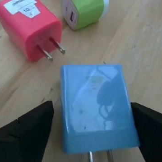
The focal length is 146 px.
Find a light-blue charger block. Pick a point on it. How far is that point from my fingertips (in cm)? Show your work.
Where the fingertips would meet: at (88, 106), depth ~ 10.9 cm
Light-blue charger block: at (94, 99), depth ~ 8.8 cm
Forward = object depth - fingertip depth = 8.8 - 10.9 = -2.1 cm
Right of the fingertips ~ 0.1 cm
Down from the fingertips ~ -0.8 cm
Total distance = sqrt(forward**2 + right**2 + down**2) = sqrt((-2.1)**2 + 0.1**2 + (-0.8)**2) = 2.2 cm
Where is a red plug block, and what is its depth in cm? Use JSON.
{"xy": [31, 29], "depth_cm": 9.8}
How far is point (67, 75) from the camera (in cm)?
9.3
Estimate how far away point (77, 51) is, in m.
0.13
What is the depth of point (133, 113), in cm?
9.3
